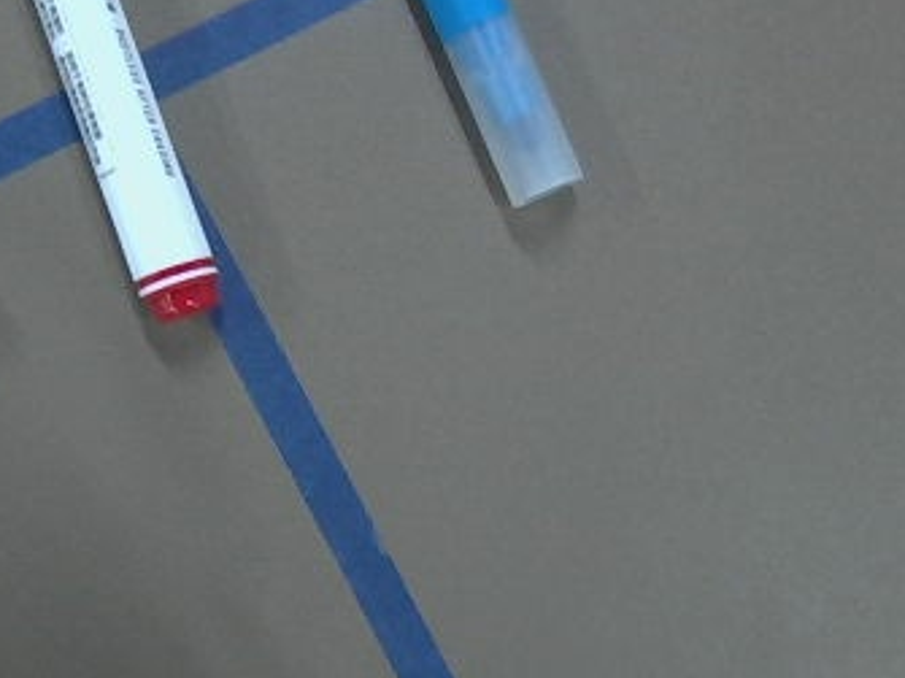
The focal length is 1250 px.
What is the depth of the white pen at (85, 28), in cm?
24.0
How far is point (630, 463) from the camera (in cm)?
25.8
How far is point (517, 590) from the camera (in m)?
0.256
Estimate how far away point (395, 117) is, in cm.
25.3
